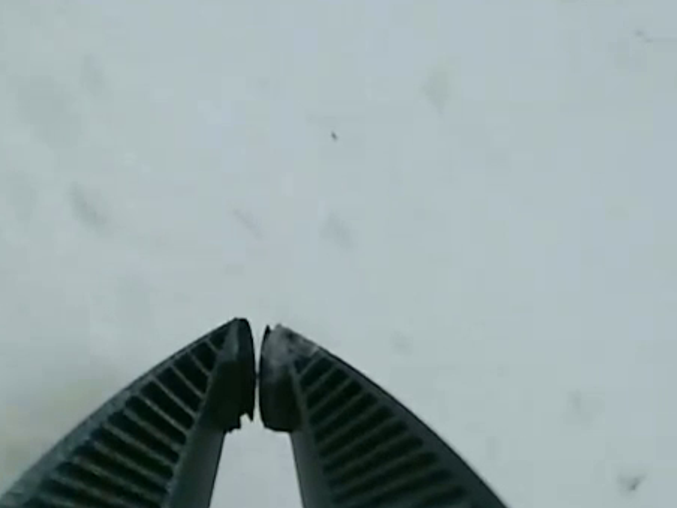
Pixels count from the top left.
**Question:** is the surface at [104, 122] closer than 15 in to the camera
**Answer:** yes

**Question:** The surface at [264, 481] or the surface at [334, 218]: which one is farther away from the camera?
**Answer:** the surface at [334, 218]

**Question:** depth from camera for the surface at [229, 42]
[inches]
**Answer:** 8.4 in

